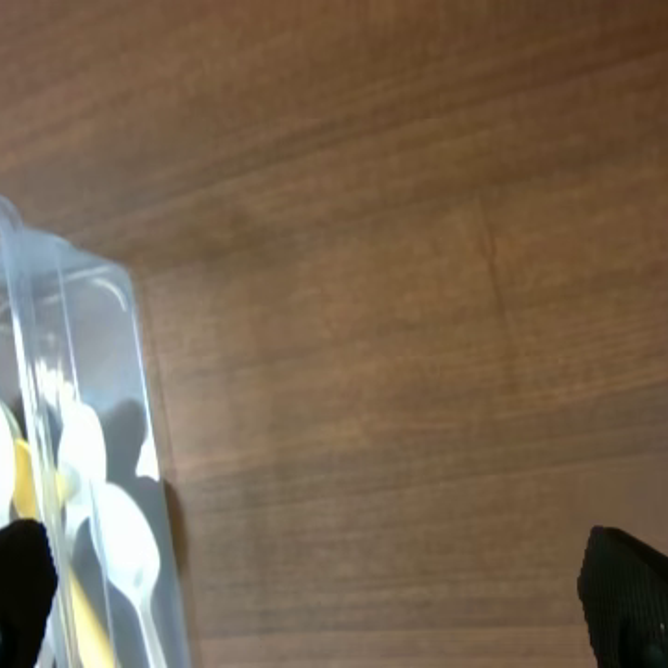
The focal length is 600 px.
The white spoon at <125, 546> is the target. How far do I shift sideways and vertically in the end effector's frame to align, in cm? left by 10.4 cm, down by 17.0 cm
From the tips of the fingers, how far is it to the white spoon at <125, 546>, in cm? 26.6 cm
